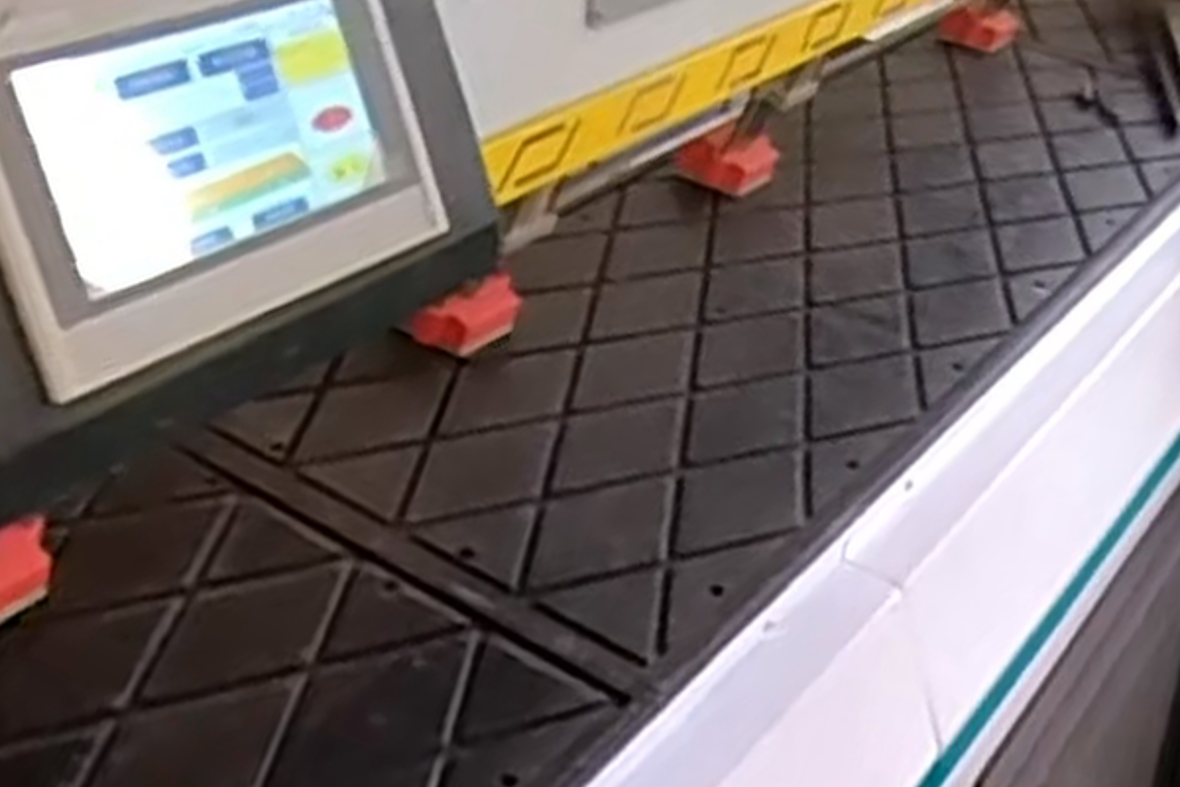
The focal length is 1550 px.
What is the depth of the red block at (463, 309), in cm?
120.9
